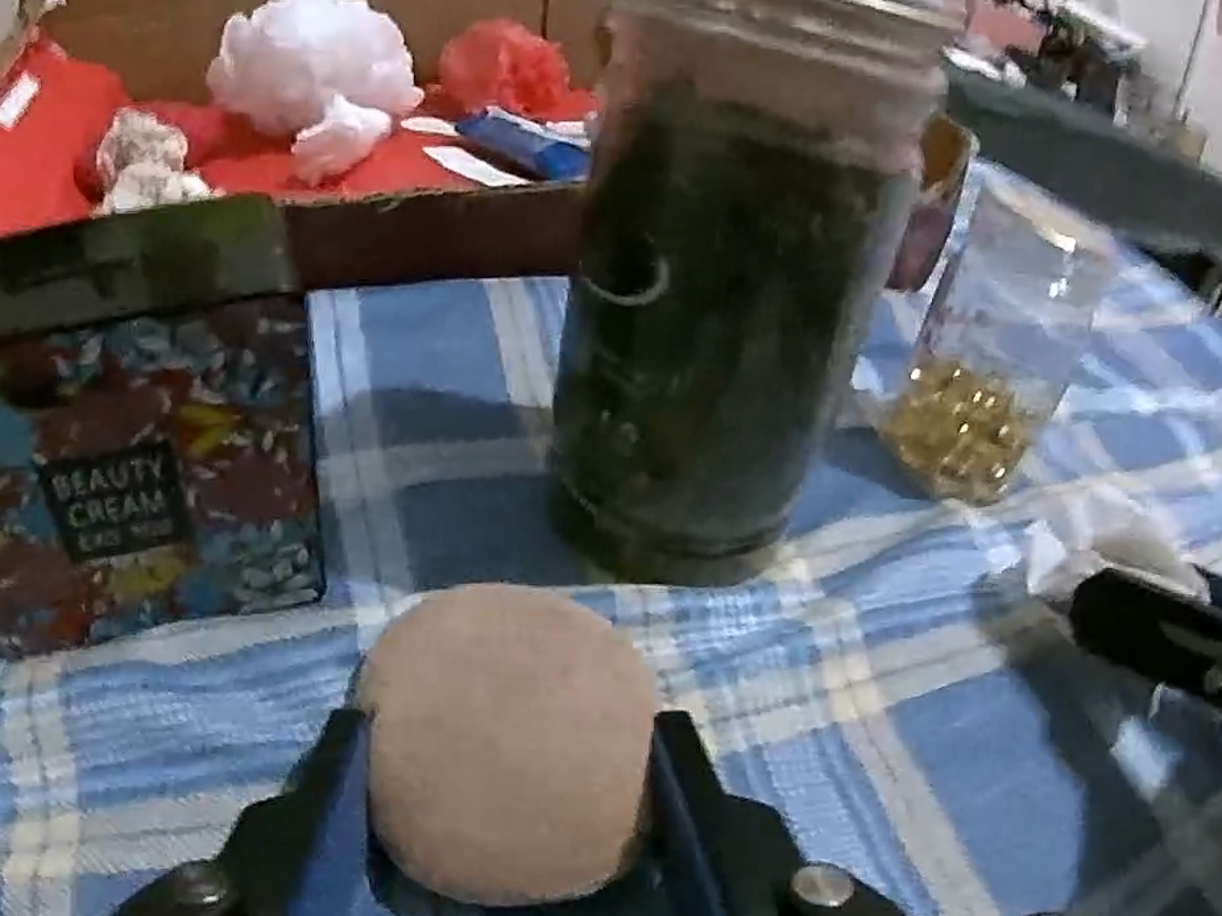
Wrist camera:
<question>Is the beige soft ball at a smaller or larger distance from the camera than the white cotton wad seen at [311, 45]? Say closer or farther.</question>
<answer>Closer</answer>
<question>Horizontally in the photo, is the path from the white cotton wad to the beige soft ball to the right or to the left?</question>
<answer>Right</answer>
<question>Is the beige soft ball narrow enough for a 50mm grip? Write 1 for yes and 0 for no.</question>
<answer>1</answer>
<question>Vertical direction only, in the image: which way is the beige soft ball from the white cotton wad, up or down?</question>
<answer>Down</answer>
